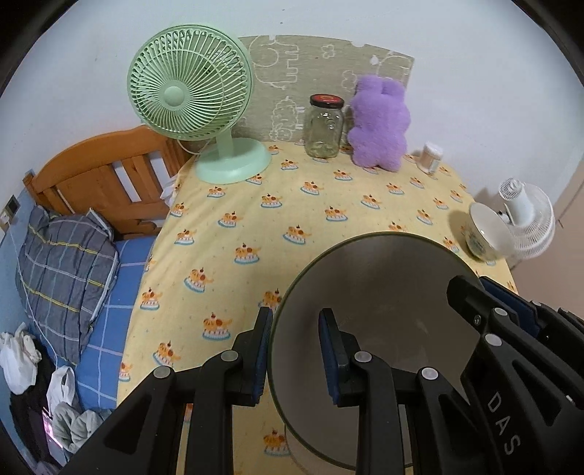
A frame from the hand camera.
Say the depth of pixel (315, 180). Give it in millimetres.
about 430 mm
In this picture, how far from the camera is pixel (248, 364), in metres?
about 0.076 m
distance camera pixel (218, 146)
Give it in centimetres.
about 41.8 cm
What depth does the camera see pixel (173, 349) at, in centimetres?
about 24.3 cm
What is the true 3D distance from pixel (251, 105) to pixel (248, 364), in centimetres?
about 54.8 cm
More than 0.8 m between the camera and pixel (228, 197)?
nope
